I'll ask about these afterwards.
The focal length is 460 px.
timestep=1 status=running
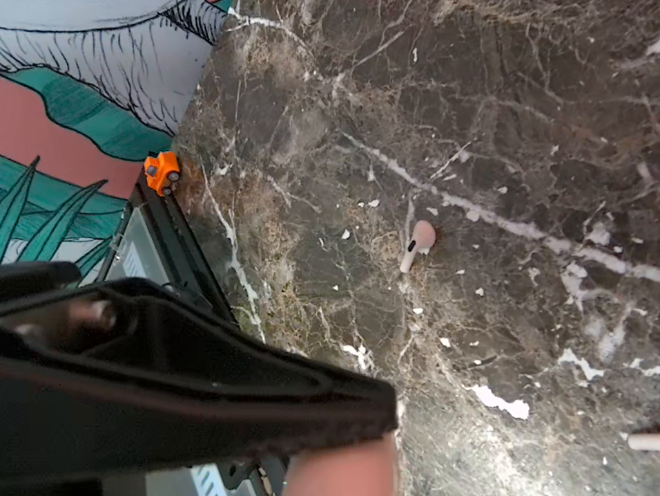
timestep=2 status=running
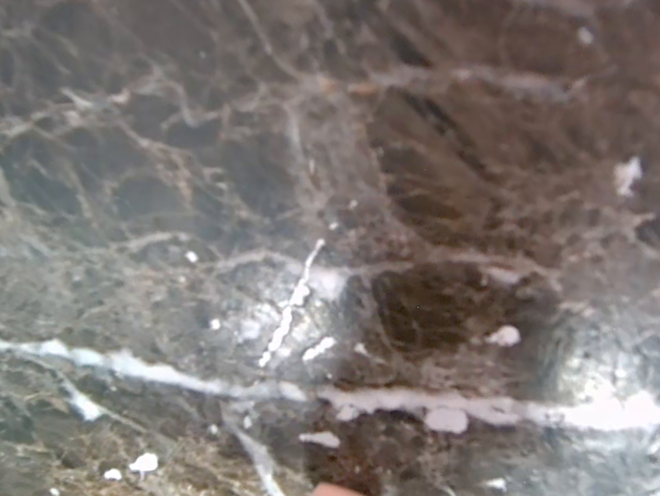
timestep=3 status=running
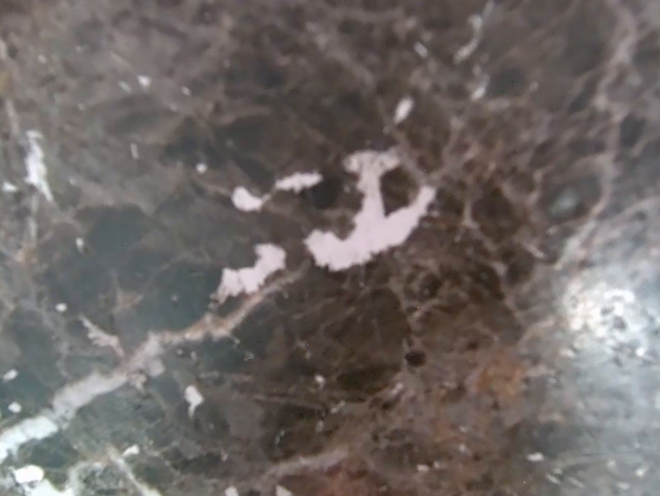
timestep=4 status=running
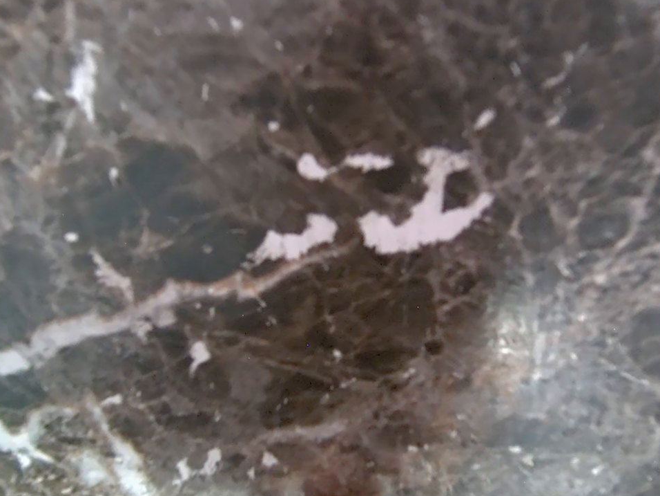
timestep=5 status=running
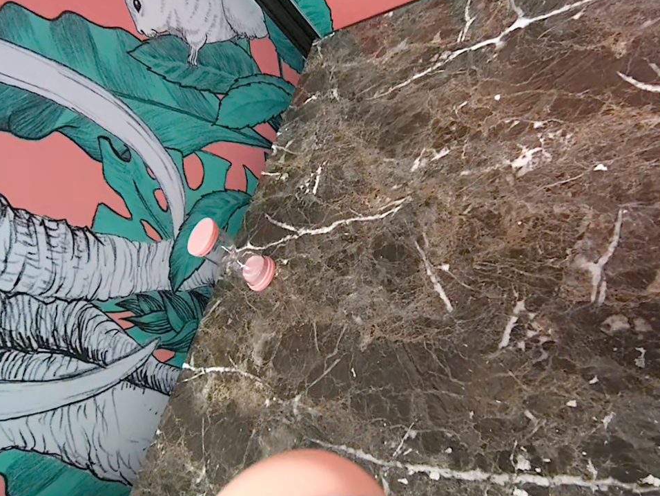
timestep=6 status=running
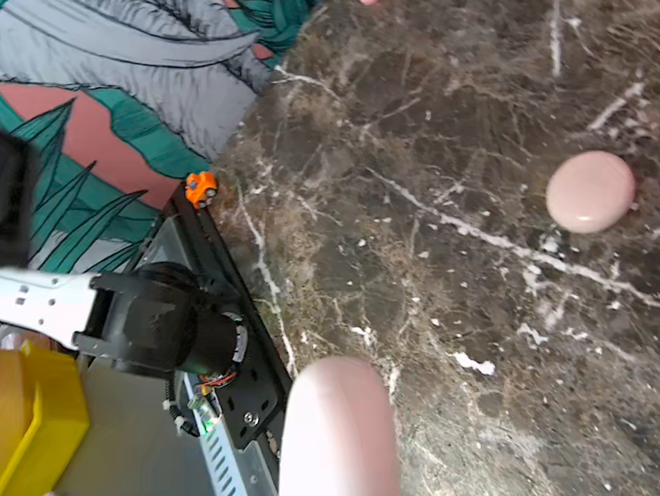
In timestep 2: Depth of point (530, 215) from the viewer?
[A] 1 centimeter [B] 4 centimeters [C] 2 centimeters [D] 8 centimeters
D
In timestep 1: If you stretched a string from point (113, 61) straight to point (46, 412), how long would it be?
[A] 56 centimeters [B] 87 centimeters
A
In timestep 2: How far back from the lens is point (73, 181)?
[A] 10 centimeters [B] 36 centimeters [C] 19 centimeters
A
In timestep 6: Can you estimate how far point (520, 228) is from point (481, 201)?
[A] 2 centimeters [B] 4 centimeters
B
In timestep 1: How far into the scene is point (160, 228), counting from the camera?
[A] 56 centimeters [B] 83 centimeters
A
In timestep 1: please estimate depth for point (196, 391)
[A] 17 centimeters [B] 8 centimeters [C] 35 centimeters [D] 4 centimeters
B
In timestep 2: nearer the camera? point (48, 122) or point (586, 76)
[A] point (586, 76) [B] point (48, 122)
A
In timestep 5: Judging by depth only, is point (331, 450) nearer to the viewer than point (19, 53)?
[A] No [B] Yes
B
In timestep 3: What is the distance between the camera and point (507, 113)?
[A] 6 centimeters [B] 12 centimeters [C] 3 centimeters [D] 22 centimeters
A
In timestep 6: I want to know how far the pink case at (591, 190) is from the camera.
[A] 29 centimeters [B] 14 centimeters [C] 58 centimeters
A
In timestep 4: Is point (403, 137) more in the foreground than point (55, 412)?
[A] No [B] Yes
B
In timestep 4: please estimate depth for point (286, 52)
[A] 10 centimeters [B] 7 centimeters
B
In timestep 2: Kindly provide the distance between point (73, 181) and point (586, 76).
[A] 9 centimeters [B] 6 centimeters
A
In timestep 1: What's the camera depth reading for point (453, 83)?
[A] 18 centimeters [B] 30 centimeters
B
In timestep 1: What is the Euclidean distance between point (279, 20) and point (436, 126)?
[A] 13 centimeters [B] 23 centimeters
B
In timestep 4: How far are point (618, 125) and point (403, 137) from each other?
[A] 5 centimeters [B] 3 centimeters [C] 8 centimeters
B
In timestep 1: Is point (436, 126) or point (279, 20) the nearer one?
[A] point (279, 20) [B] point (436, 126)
B
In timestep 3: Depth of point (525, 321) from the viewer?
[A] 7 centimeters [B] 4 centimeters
A
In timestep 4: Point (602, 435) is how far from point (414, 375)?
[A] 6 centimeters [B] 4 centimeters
B
